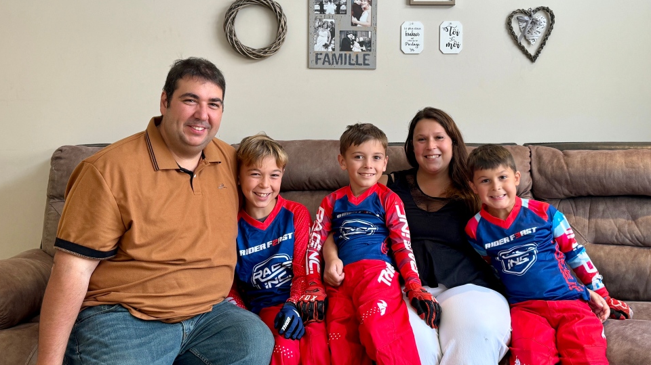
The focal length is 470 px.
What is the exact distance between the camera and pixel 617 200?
2070 mm

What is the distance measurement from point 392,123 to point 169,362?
1.62 metres

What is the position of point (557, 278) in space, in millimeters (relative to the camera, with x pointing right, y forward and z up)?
(807, 1625, -335)

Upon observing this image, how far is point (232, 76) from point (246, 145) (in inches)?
33.0

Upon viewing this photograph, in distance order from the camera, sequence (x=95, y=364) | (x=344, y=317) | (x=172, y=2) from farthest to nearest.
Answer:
1. (x=172, y=2)
2. (x=344, y=317)
3. (x=95, y=364)

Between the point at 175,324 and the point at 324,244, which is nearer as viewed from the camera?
the point at 175,324

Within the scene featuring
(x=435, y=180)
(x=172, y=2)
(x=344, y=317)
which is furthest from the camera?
(x=172, y=2)

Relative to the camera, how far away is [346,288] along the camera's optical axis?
168cm

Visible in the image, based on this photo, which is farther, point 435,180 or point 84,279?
point 435,180

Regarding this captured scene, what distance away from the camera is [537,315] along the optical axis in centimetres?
157

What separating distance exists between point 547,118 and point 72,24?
2544mm

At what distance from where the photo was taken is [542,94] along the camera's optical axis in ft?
8.18

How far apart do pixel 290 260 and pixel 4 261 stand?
1.06m

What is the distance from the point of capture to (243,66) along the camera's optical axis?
96.8 inches

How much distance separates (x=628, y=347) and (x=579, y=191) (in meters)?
0.83

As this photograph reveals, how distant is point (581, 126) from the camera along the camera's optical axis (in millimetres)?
2500

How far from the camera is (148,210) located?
1.43m

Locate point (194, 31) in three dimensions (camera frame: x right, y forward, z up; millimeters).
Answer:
(-684, 2435, 788)

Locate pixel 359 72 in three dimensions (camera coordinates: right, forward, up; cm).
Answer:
(18, 247, 58)

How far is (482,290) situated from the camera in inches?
64.1

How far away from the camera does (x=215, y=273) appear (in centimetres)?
156

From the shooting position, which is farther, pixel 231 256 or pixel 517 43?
pixel 517 43

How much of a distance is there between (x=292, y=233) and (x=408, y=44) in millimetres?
1270
